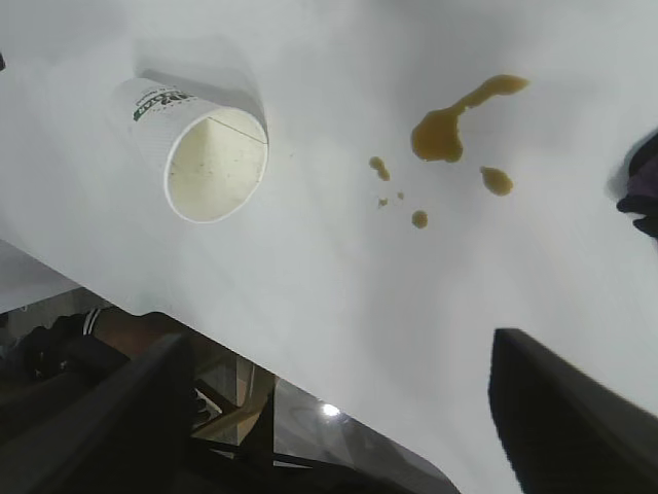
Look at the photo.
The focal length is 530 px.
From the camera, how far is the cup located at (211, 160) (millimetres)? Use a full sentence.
Seen from the camera, the cup located at (211, 160) lies at a depth of 430 mm.
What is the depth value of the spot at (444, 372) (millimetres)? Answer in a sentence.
The camera's distance to the spot at (444, 372) comes out to 350 mm.
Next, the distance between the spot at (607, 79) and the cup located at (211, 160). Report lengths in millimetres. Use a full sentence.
In the real scene, the spot at (607, 79) and the cup located at (211, 160) are separated by 289 mm, point to point.
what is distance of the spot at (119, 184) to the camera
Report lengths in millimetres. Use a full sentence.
Relative to the camera, the spot at (119, 184) sits at a depth of 508 mm.
